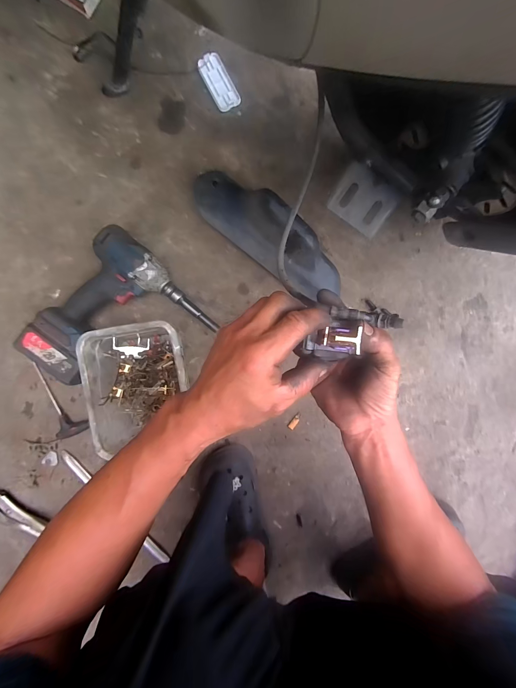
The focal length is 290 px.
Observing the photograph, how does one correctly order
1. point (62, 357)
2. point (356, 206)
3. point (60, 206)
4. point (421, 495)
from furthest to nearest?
point (60, 206), point (62, 357), point (356, 206), point (421, 495)

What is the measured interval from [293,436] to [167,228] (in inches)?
17.41

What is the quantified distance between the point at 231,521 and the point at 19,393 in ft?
1.453

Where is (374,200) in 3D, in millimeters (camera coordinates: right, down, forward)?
(137, -170, 338)

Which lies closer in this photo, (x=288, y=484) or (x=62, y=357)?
(x=62, y=357)

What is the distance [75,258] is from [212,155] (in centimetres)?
30.7

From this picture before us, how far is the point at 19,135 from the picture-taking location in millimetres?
505

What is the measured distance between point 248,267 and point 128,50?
38.0 centimetres

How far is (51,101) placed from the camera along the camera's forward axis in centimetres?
49.9

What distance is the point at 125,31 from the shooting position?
0.430 m

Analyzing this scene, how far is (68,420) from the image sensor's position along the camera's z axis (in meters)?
0.520

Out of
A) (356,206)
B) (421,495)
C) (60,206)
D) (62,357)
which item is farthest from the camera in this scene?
(60,206)

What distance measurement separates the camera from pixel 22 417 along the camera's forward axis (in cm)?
52.2

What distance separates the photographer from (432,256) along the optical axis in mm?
529

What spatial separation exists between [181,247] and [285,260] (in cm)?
18.7

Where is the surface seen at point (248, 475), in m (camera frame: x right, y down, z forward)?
(-0.015, 0.226, 0.492)

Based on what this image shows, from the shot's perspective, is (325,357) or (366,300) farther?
(366,300)

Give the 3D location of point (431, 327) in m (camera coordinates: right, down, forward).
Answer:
(0.325, -0.030, 0.535)

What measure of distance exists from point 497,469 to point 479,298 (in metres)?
0.332

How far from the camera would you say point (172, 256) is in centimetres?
50.5

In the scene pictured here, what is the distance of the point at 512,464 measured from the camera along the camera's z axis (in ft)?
1.816

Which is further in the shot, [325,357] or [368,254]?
[368,254]

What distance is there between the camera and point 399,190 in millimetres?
336
